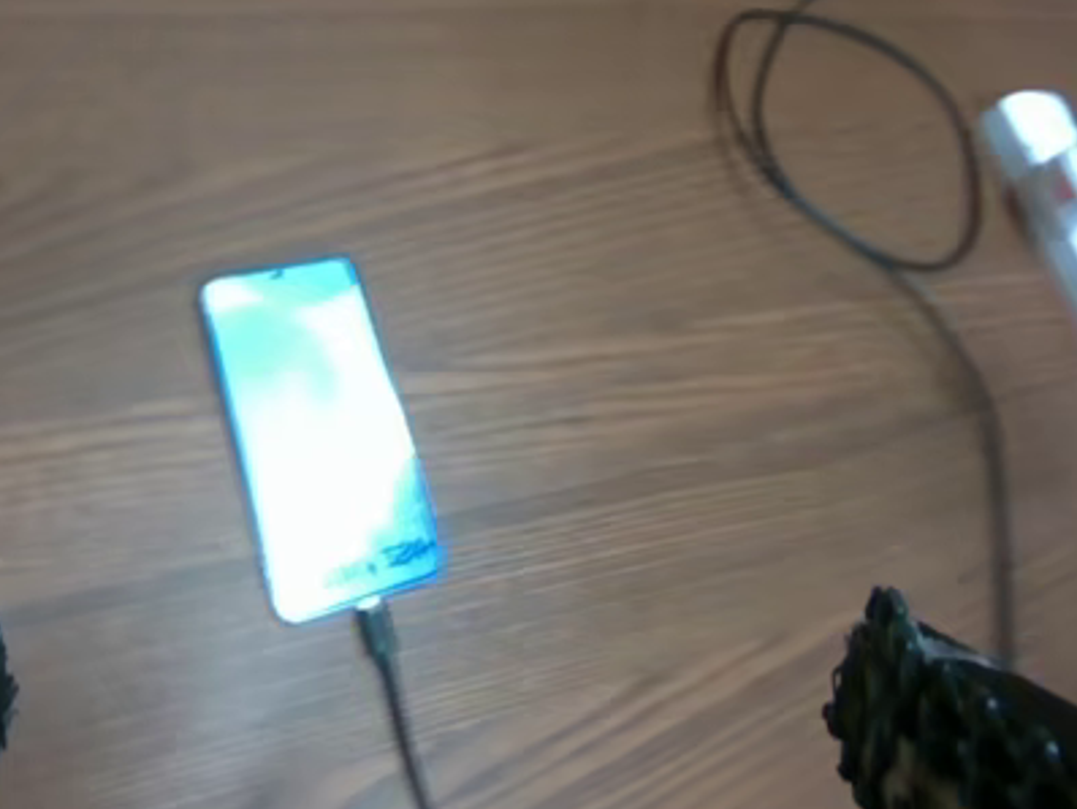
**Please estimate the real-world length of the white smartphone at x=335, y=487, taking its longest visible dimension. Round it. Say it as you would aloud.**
sixteen centimetres

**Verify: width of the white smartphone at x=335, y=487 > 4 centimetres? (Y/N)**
Y

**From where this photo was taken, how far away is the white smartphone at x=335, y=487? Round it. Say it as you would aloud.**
thirty-nine centimetres

